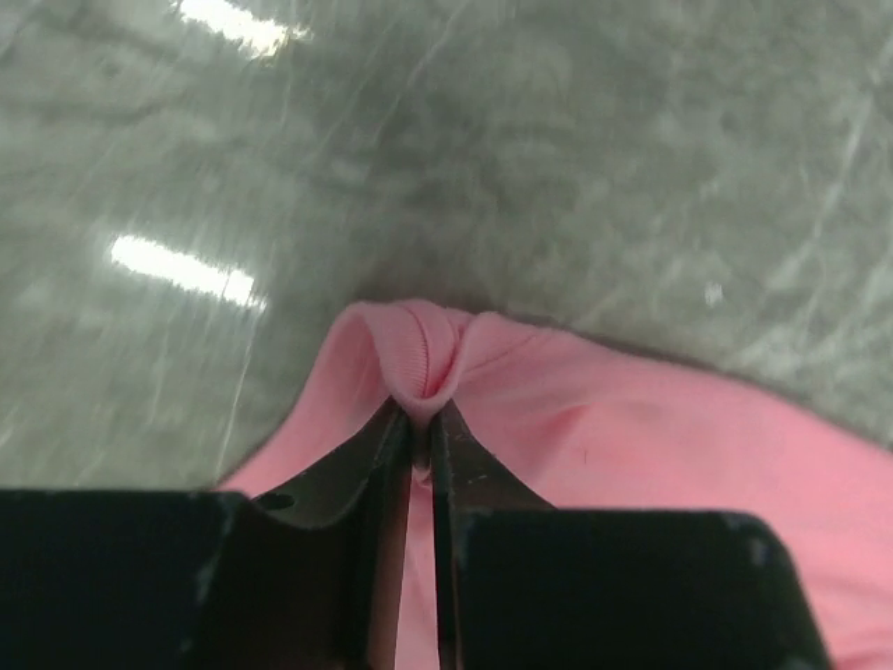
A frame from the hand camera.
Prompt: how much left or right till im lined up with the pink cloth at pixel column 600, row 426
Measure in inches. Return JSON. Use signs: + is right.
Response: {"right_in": 2.4}

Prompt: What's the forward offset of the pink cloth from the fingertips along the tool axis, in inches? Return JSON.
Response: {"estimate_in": 0.6}

